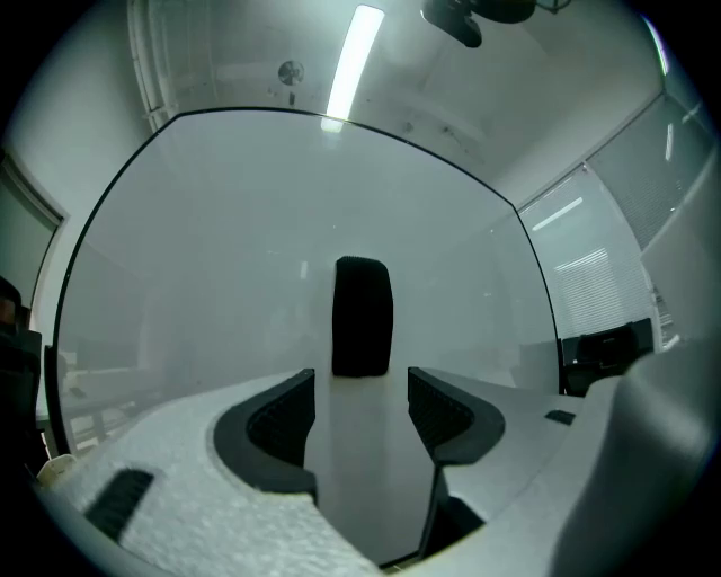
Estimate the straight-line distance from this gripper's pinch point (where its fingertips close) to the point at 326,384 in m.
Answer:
0.058

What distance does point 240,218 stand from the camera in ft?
0.511

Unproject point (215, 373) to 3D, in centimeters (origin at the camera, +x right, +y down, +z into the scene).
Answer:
(-12.3, 7.3, 10.9)

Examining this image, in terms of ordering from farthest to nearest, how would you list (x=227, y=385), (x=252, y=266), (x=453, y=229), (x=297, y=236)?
(x=453, y=229) > (x=297, y=236) > (x=252, y=266) > (x=227, y=385)

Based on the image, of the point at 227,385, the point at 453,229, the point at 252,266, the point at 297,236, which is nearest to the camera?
the point at 227,385

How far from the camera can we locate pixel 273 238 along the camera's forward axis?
0.162 metres

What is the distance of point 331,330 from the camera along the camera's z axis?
155 millimetres

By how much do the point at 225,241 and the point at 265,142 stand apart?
19.5 cm

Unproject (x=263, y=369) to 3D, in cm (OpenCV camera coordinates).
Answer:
(-8.3, 6.9, 12.5)

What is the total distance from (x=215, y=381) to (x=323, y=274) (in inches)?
5.55

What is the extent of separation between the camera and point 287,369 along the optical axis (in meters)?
0.132

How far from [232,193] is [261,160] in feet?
0.242

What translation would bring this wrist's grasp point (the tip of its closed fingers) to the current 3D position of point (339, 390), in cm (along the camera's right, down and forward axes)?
(-2.7, 4.0, 3.0)

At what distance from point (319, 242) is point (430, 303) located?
5.98 inches

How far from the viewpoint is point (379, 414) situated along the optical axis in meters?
0.144

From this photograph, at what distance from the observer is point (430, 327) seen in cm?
19.3

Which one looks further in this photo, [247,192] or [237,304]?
[247,192]

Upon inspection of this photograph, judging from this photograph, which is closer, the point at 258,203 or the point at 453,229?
the point at 258,203

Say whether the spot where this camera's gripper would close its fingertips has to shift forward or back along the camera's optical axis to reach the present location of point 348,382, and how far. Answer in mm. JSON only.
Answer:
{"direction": "forward", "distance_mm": 35}

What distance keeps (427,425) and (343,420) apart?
0.096 metres

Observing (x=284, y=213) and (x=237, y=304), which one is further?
(x=284, y=213)

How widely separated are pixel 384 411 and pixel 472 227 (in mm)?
365

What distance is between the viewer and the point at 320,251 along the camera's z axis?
17.5cm

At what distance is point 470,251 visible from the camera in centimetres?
27.3

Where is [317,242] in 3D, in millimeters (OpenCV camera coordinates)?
(-47, -49, 177)

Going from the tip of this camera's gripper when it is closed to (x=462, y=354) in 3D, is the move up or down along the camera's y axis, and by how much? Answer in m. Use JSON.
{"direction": "down", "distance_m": 0.035}

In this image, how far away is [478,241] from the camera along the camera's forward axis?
0.297 meters
